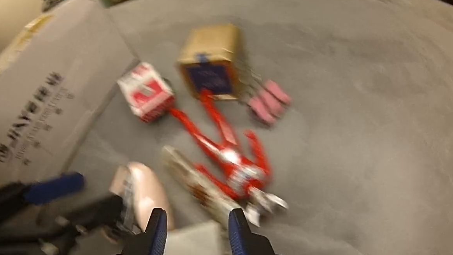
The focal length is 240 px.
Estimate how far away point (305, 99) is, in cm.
18.1
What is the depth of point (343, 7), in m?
0.229
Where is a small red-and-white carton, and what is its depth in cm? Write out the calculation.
Location: (148, 96)
Edge pixels: (129, 105), (163, 79)
Size in pixels = sqrt((163 - 129)^2 + (105 - 79)^2) = 43 px
True size ≈ 3.9 cm
Depth = focal length * true size / size in pixels = 240 * 3.9 / 43 = 21.8 cm
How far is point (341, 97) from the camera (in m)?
0.169
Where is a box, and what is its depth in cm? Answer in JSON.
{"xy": [211, 61], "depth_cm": 17.5}
